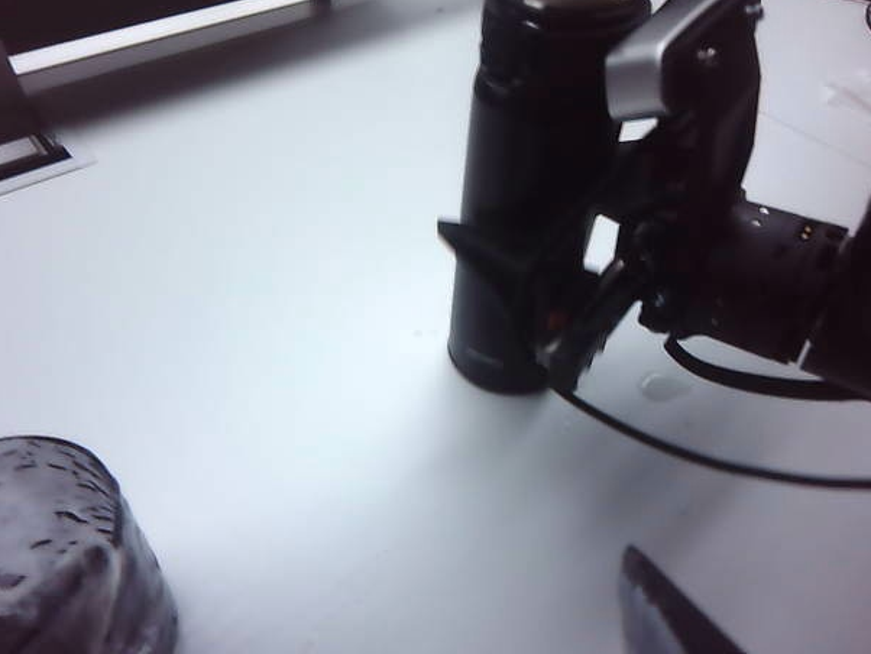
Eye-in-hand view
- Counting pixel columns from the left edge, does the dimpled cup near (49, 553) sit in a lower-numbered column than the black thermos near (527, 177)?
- Yes
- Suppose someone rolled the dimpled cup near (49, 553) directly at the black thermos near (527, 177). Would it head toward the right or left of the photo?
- Right
